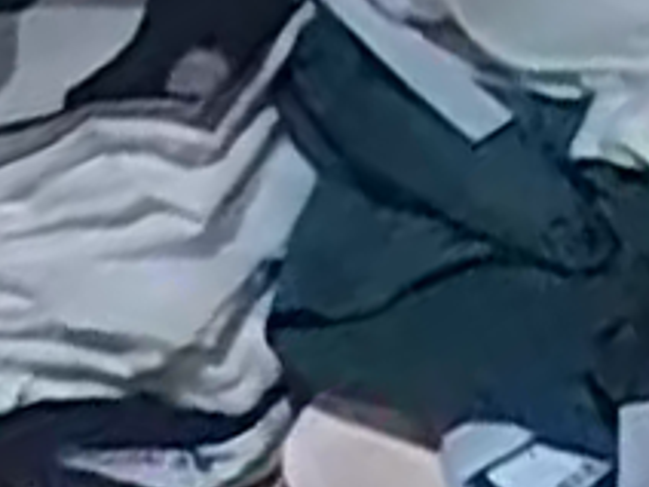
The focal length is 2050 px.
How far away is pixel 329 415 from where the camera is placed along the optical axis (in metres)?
0.587

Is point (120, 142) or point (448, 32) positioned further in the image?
point (448, 32)

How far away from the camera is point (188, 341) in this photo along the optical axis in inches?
22.60

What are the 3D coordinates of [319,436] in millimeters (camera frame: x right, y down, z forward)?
(-1, 55, 591)

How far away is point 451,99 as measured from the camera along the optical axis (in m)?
0.606

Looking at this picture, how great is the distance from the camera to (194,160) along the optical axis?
551mm

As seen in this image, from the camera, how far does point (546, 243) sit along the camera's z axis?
56.1cm

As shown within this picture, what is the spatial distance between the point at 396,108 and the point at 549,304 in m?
0.082

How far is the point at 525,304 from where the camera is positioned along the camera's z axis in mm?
555

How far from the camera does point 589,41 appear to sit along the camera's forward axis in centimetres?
60.1

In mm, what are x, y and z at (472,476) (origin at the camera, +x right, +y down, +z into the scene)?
(40, 63, 557)

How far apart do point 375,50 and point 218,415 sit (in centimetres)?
11.6

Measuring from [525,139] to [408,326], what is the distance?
7.0 cm

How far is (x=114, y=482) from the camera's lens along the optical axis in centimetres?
61.1

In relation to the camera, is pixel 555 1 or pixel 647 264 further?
pixel 555 1

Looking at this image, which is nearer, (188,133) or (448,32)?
(188,133)

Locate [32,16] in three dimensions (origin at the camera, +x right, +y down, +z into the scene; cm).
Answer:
(-8.5, -6.6, 59.1)

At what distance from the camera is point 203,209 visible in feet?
1.828

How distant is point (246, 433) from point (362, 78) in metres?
0.109

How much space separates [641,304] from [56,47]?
7.02 inches

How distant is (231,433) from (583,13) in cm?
16.2
